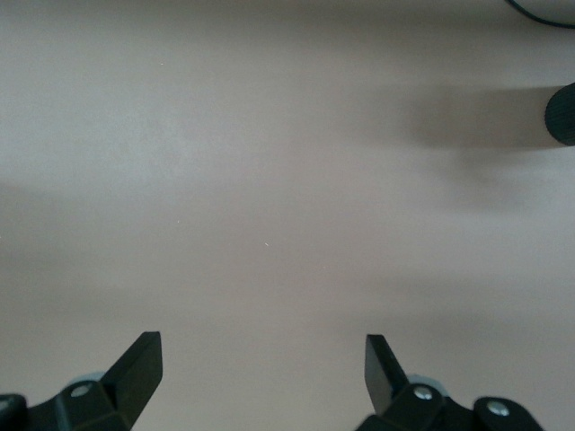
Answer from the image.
- Where along the depth axis is the spot at (305, 274), counting from the camera? Answer in centimeters. Roughly is fine. Spell it out.
- Fifty-seven centimetres.
- Depth estimate for the spot at (264, 57), please. Answer in centimeters. Roughly is fine. Spell it out.
- Fifty-five centimetres.
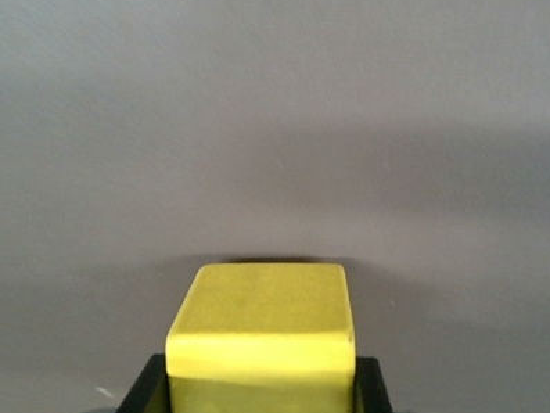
- Where along the depth axis is the spot at (255, 277), counting from the camera? Answer in centimeters. Roughly is fine. Spell it out.
- Eighteen centimetres.
- Depth estimate for the spot at (114, 293), please. Answer in centimeters. Roughly is fine. Spell it out.
- Twenty-one centimetres.
